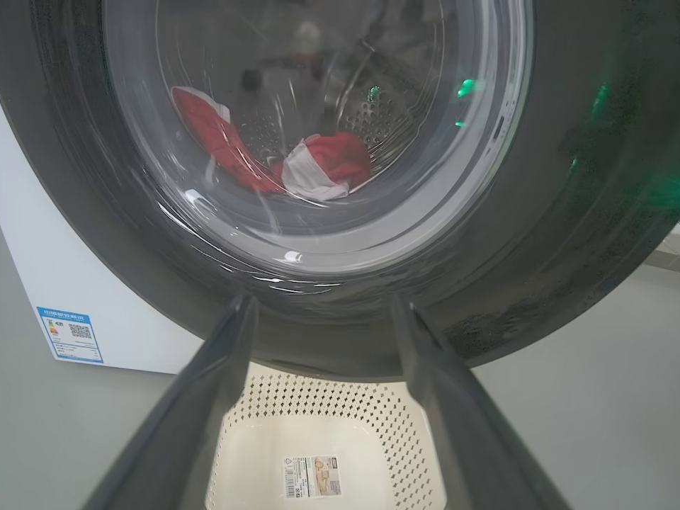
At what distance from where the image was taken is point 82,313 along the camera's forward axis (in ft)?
1.423

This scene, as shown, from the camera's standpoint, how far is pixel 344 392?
0.519m

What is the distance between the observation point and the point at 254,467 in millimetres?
459

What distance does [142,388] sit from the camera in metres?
0.511

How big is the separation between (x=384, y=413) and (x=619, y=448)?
1.537ft

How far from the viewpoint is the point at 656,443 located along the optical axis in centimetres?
65.6

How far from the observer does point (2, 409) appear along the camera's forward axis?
43.6cm

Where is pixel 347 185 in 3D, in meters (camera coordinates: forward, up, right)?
(0.409, 0.083, 0.009)

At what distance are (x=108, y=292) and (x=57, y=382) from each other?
20.8cm

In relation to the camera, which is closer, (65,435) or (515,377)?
(65,435)

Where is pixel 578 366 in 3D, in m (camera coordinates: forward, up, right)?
(0.776, -0.247, 0.525)

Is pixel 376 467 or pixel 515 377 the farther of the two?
pixel 515 377

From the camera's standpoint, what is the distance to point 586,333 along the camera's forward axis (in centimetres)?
86.8

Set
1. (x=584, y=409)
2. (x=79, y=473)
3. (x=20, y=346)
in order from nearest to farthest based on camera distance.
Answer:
(x=79, y=473) < (x=20, y=346) < (x=584, y=409)

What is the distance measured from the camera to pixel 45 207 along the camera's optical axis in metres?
0.336

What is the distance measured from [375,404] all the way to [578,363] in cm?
54.8

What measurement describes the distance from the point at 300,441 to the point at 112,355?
30.4cm

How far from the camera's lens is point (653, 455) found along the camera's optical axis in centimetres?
63.1

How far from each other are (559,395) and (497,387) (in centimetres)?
14.1

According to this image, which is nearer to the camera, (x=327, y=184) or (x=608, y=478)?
(x=327, y=184)

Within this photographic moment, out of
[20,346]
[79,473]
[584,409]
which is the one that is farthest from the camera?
[584,409]

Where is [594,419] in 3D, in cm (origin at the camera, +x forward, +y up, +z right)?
(67.0, -31.6, 48.7)

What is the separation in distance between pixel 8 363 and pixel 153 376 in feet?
0.712
